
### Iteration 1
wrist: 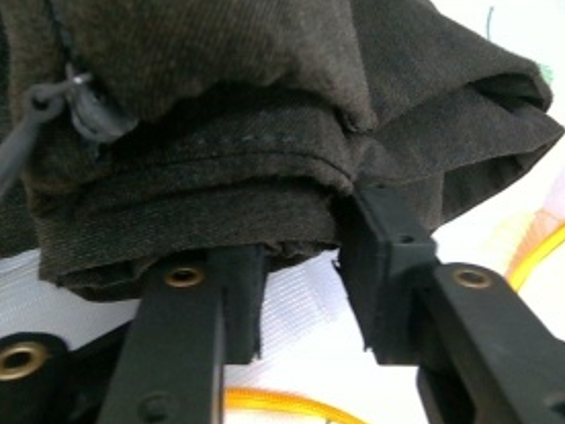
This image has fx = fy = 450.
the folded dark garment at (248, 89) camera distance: 77 mm
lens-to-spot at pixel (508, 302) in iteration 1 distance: 67 mm

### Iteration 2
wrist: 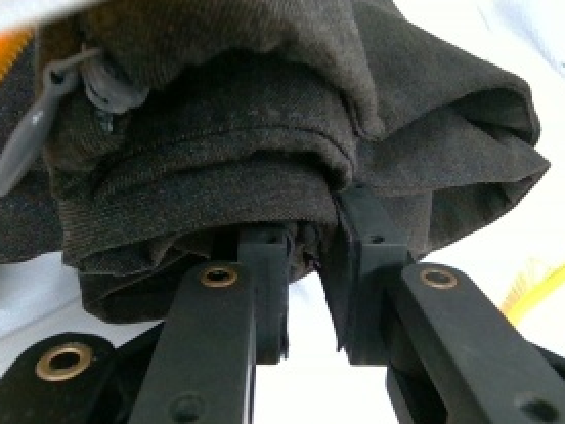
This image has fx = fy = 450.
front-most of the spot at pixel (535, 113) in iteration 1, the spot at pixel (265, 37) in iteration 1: The spot at pixel (265, 37) in iteration 1
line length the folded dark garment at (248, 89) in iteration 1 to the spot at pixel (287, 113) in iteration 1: 8 mm
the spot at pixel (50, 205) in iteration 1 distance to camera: 76 mm
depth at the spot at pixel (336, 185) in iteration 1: 85 mm
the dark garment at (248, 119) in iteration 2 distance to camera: 76 mm
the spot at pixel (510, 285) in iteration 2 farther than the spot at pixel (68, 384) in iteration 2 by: 135 mm
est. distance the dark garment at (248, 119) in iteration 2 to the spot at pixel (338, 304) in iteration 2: 39 mm
